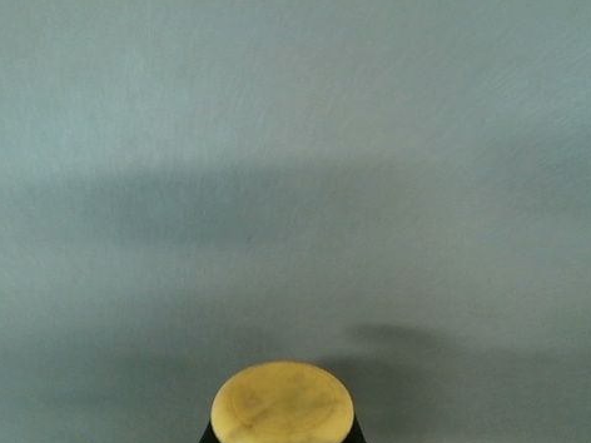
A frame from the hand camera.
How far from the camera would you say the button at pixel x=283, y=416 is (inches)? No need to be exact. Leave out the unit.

5

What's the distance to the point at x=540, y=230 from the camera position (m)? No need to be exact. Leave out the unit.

0.16

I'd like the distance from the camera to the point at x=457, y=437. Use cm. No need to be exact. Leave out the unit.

18

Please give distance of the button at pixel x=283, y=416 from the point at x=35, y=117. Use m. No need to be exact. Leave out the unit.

0.16

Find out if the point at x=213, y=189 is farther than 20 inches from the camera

Nope

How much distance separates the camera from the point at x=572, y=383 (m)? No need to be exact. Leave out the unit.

0.16

